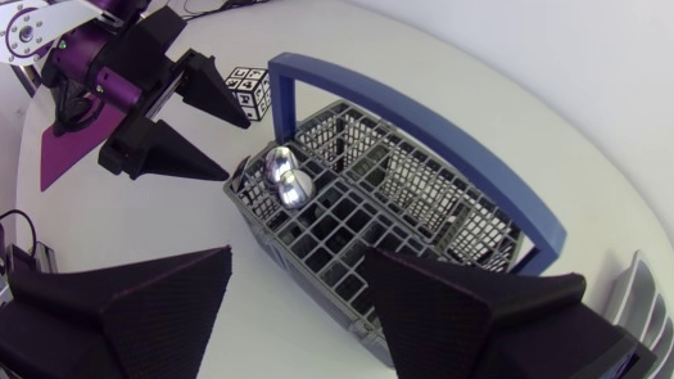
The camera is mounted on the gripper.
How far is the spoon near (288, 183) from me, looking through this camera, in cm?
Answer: 21.8
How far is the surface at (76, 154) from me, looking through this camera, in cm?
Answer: 40.0
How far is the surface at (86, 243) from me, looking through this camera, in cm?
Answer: 30.9
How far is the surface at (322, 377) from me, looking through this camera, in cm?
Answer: 24.9
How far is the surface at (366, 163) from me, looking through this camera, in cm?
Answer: 24.7
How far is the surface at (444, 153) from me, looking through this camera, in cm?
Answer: 13.0
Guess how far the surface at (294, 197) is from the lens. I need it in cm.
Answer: 21.8
